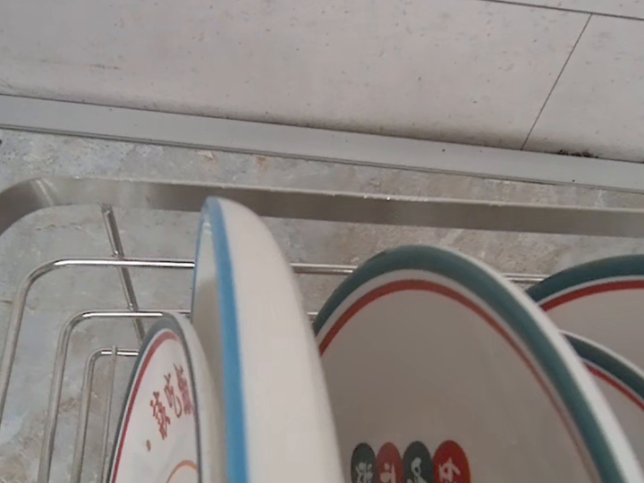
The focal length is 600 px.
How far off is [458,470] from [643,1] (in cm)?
29.7

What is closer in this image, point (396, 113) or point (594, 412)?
point (594, 412)

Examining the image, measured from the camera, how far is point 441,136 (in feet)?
1.30

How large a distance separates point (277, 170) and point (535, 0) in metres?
0.15

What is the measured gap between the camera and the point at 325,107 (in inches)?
15.09

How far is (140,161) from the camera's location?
0.34 metres

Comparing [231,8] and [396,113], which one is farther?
[396,113]

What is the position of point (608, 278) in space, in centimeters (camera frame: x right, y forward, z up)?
(7.2, 15.1, -1.0)

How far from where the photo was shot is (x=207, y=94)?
1.240 feet

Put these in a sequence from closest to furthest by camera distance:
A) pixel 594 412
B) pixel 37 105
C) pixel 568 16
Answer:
pixel 594 412
pixel 568 16
pixel 37 105

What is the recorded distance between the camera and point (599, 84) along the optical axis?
36.3cm

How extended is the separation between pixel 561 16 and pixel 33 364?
12.12 inches

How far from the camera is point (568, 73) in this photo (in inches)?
14.10

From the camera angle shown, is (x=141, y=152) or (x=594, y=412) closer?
(x=594, y=412)

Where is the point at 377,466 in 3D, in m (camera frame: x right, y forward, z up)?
(0.012, 0.127, -0.047)

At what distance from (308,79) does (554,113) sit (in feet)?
0.49

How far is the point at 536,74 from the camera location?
36.0cm

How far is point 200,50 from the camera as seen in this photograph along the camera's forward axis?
35.6 centimetres

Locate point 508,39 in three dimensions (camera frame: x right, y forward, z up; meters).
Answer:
(0.099, 0.344, 0.096)

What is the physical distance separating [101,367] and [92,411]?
2.1 cm

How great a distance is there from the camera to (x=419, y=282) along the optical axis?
0.417 ft

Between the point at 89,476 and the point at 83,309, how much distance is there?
78 millimetres

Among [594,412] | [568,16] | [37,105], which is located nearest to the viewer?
[594,412]
